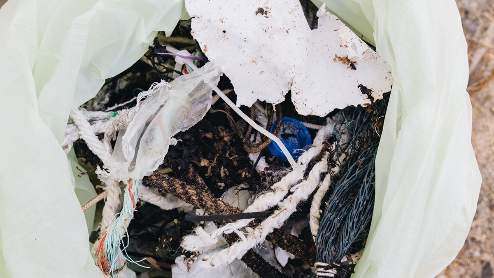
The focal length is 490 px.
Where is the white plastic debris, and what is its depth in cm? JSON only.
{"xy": [162, 121], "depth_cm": 33.7}
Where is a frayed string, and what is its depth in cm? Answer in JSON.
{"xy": [117, 232], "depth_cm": 33.6}
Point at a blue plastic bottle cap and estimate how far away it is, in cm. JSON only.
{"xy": [290, 138], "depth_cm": 40.0}
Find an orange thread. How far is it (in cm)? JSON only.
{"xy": [102, 256], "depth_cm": 34.2}
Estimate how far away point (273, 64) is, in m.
0.350
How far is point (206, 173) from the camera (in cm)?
38.6
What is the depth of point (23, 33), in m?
0.311
